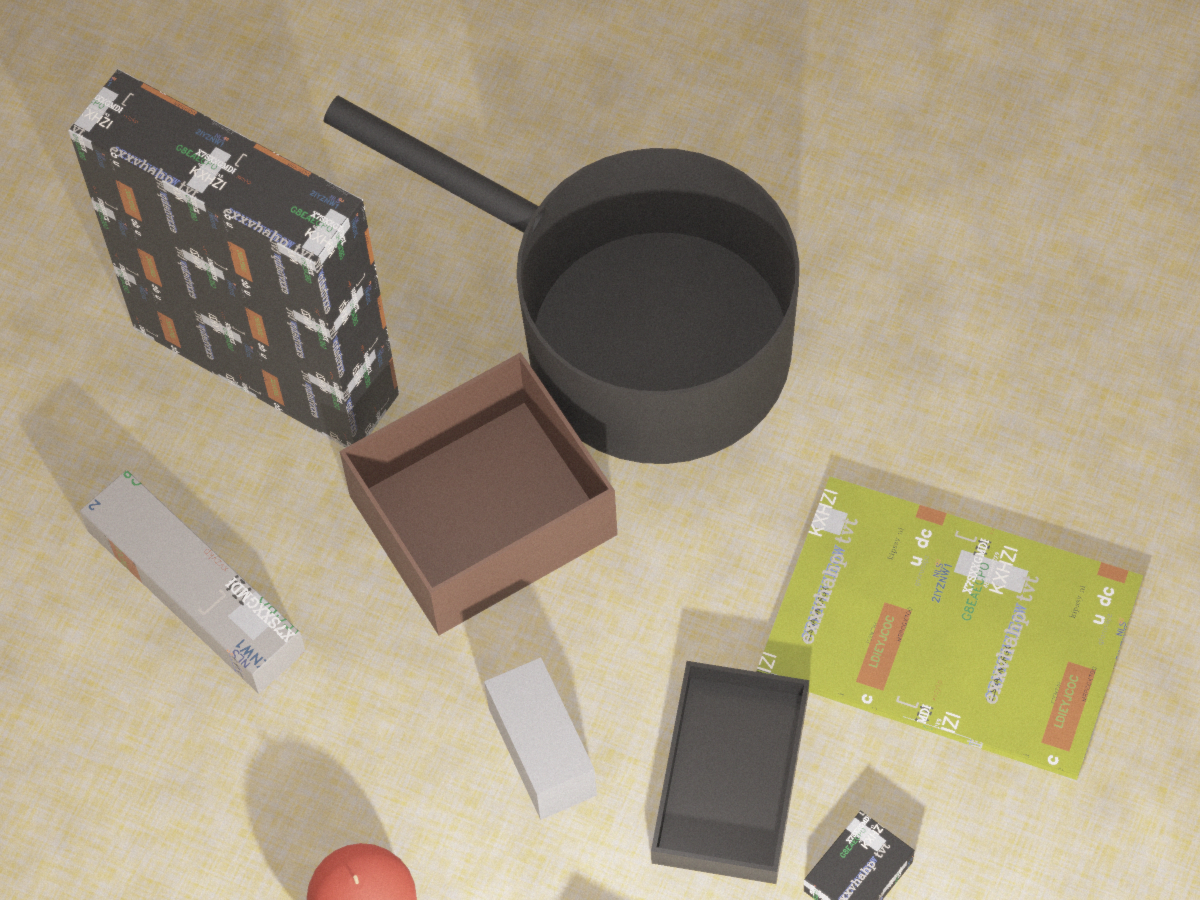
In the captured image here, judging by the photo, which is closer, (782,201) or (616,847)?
(616,847)

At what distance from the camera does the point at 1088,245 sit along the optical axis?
2.449 metres

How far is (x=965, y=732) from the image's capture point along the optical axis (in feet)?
7.450

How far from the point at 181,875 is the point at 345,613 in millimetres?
221

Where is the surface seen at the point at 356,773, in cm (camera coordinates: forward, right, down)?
(228.1, -16.9, 22.4)

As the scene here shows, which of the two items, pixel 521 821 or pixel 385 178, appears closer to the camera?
pixel 521 821

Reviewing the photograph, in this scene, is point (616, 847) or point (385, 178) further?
point (385, 178)

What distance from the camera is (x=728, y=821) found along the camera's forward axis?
7.396ft

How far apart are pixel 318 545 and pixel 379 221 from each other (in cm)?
27.0

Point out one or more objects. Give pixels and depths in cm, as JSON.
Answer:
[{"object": "block", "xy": [541, 738], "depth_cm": 223.4}, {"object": "bin", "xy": [480, 493], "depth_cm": 237.0}]

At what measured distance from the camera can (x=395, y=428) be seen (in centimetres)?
232.2

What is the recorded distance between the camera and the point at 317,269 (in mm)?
2149

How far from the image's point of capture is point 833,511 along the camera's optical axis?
2.348 meters

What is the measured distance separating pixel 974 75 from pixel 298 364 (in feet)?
1.924

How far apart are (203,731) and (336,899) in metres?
0.191

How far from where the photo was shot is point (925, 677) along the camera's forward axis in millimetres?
2290

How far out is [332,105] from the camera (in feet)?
7.718

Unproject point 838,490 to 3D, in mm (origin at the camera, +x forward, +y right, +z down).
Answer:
(2356, 171, 29)
